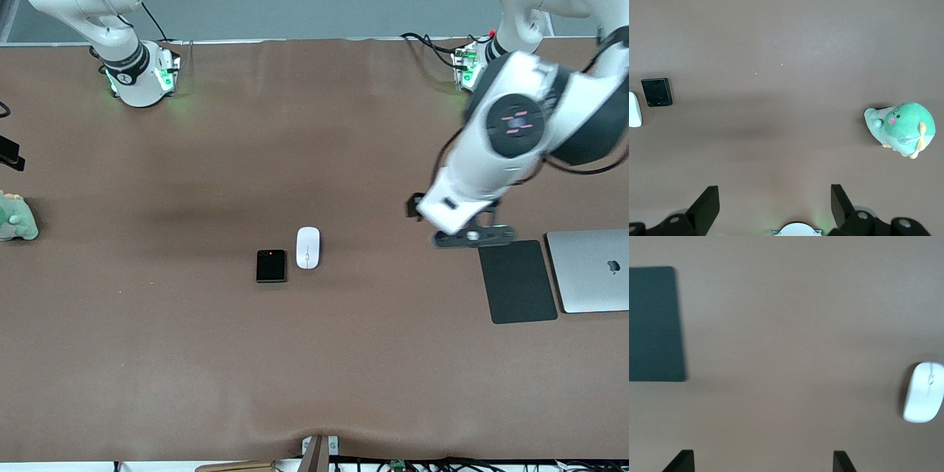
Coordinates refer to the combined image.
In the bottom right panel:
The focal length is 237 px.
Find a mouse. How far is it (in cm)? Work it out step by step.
Pixel: (925, 391)
Edge pixels: (918, 423), (933, 362)
Span in the image = √((933 - 918)² + (423 - 362)²) = 63 px
Real span ≈ 11.3 cm
Distance from the camera = focal length · real span / span in the image = 237 · 11.3 / 63 = 42.5 cm
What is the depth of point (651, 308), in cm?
42.4
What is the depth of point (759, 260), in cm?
39.3
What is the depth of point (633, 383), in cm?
46.5
